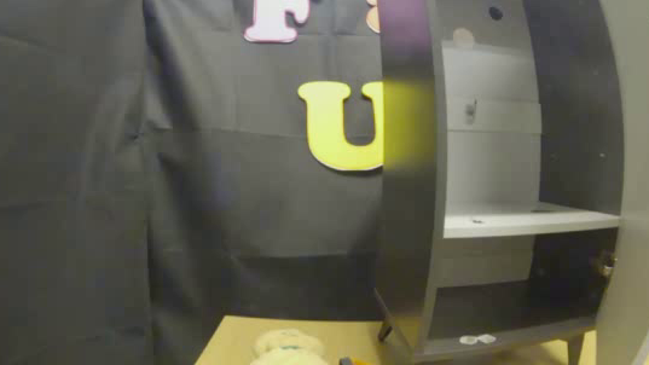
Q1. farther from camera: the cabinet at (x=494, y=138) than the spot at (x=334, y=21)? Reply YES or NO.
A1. NO

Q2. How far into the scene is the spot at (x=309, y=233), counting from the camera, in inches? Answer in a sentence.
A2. The camera is separated from the spot at (x=309, y=233) by 47.7 in.

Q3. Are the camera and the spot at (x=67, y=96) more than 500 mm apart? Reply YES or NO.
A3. YES

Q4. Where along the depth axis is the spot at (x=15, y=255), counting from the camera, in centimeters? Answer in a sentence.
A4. From the viewpoint of this photo, the spot at (x=15, y=255) is 61.4 cm away.

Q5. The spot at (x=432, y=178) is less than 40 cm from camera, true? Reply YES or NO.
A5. NO

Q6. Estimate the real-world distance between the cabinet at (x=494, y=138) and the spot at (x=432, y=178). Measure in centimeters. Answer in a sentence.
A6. The vector from the cabinet at (x=494, y=138) to the spot at (x=432, y=178) has a length of 35.8 cm.

